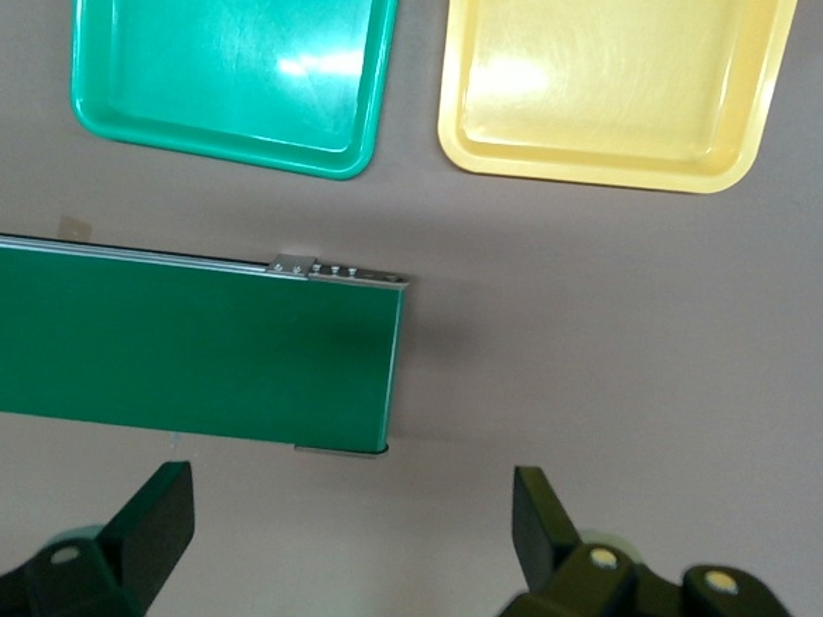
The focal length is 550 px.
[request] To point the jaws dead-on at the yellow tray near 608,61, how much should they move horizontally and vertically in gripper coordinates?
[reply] 19.2 centimetres to the right and 20.9 centimetres up
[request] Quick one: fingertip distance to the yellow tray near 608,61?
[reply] 42.2 centimetres
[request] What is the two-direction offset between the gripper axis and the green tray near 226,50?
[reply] 12.8 centimetres to the left and 21.9 centimetres up
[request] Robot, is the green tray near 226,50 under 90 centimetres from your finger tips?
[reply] yes
